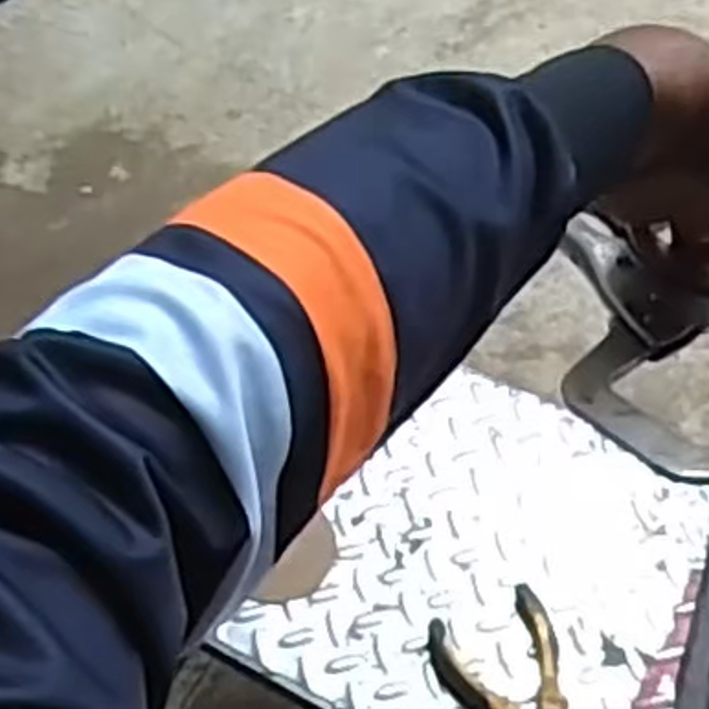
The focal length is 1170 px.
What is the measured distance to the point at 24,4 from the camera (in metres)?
1.782

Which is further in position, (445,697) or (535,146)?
(445,697)

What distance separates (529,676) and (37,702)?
63.8cm

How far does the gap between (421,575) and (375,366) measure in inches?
22.23

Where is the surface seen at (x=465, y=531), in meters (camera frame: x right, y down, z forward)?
(0.081, 0.129, 0.859)

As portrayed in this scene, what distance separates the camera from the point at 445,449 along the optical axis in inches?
35.48

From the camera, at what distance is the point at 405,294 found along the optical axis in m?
0.303

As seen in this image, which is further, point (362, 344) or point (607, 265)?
point (607, 265)

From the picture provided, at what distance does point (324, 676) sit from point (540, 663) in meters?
0.145

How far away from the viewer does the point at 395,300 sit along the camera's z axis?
300mm

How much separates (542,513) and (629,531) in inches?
2.45

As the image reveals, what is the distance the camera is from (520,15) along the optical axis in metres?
1.732

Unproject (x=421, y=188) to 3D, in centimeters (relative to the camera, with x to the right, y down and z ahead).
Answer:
(1.8, -4.4, 31.0)

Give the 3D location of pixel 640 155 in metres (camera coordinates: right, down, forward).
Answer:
(0.094, -0.066, 0.384)

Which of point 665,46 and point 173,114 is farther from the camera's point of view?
point 173,114

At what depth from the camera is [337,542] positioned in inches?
33.68

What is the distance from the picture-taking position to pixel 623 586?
2.714 ft

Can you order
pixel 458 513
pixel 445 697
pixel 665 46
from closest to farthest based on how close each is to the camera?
pixel 665 46, pixel 445 697, pixel 458 513

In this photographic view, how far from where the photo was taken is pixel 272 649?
0.809 metres

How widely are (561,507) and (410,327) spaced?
58.6 cm

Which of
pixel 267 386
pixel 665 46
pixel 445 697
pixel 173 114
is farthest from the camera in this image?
pixel 173 114

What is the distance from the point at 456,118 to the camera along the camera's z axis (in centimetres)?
33.7

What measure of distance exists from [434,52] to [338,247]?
1476 millimetres
